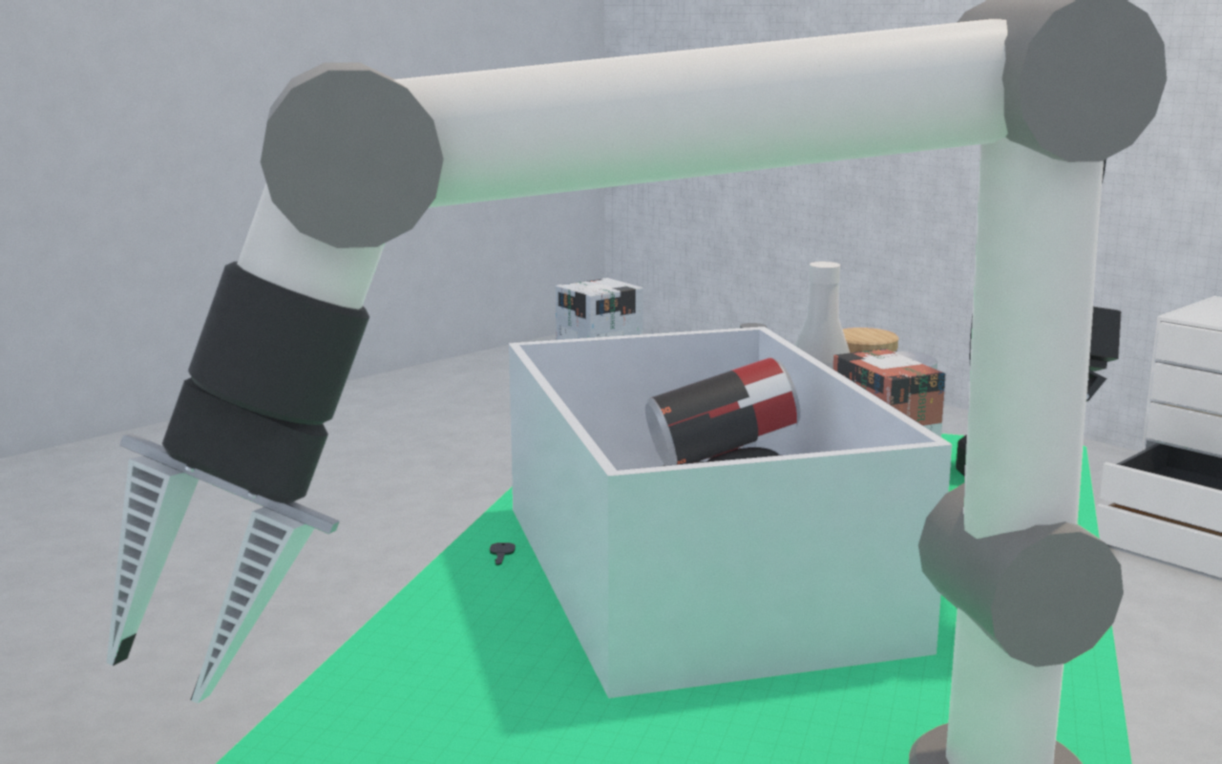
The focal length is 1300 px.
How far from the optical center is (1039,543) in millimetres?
707

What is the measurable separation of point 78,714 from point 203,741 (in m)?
0.248

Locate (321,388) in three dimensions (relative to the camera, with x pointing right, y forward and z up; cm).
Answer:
(-13.9, 62.3, -0.3)

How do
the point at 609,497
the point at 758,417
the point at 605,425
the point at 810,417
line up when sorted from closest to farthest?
the point at 609,497 → the point at 758,417 → the point at 810,417 → the point at 605,425

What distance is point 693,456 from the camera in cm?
111.0

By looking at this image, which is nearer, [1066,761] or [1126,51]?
[1126,51]

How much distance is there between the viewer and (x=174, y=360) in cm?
369.9

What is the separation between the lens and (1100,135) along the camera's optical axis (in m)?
0.649

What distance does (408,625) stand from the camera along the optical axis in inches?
41.38

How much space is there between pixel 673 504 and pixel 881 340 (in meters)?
0.510

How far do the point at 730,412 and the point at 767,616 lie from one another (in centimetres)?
20.9

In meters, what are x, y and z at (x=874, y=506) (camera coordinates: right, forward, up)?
(0.192, 0.953, -0.091)

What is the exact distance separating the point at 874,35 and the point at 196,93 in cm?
326.1

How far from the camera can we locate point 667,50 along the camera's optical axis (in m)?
4.385

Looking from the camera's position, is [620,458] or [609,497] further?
[620,458]

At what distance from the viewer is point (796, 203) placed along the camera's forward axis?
4.117 metres

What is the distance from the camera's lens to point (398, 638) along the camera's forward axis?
3.375 ft

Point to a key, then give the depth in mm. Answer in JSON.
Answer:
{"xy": [501, 551], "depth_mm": 1185}
